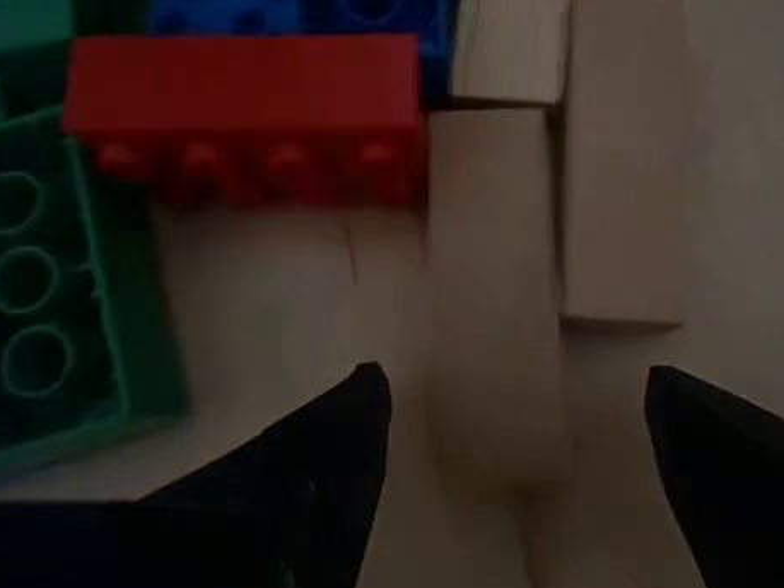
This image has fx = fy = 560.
### Excluding the object nearer the right edge of the view, which one remains, the pale tan block at (494, 375) or the blue studded plastic brick at (193, 9)?
Options: the blue studded plastic brick | the pale tan block
the blue studded plastic brick

### Scanning the photo from top to bottom, do you reach the tan wooden block at (513, 16) before the pale tan block at (494, 375)?
Options: yes | no
yes

### In standard pixel coordinates, does the pale tan block at (494, 375) have a smaller x-coordinate than the blue studded plastic brick at (193, 9)?
Options: yes | no
no

### Measured horizontally, which side edge of the photo is a longer distance from the tan wooden block at (513, 16): left or right?
Options: right | left
left

### Should a rope on the tan wooden block at (513, 16) be pulled leftwards to centre it in the frame?
Options: no | yes
yes

